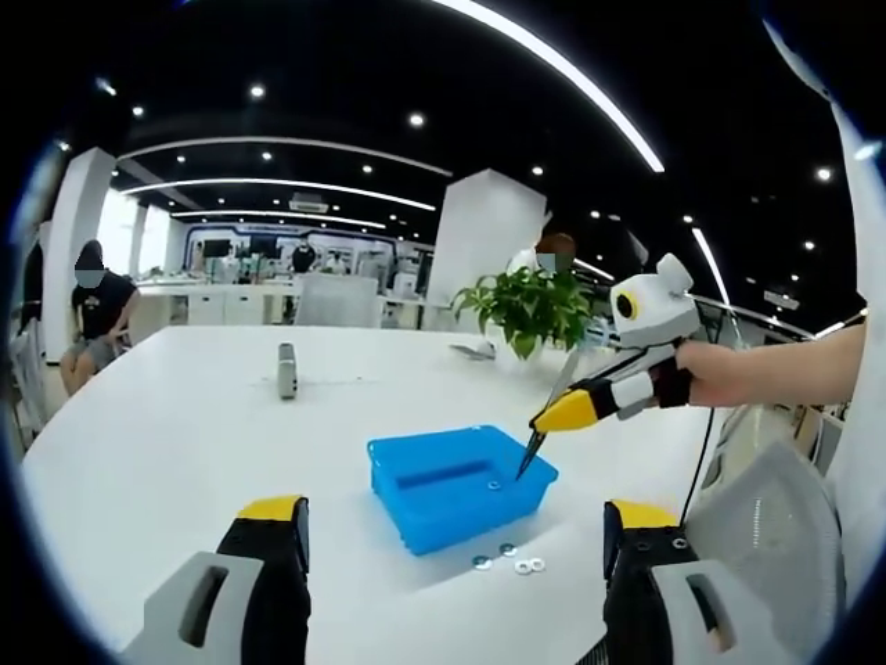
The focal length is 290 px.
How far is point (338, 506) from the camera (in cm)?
24.4
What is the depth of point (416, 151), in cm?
283.1
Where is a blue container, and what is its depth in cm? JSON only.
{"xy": [447, 488], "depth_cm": 30.3}
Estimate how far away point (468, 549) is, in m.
0.22
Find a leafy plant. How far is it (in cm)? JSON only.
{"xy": [540, 305], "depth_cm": 72.1}
